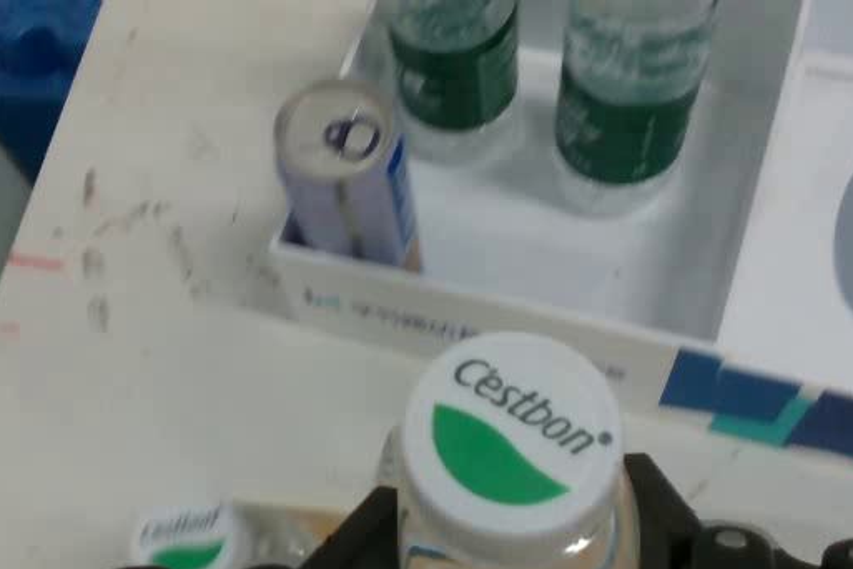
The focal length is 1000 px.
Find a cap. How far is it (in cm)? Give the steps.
Position in the image: (511, 456)
Edges: (512, 333), (512, 564)
Size in the image = 564 - 333 = 231 px
Physical size ≈ 3.9 cm
Distance from the camera = focal length × physical size / size in the image = 1000 × 3.9 / 231 = 16.9 cm
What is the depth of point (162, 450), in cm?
49.7
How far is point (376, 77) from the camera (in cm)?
50.8
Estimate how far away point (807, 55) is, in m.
0.446
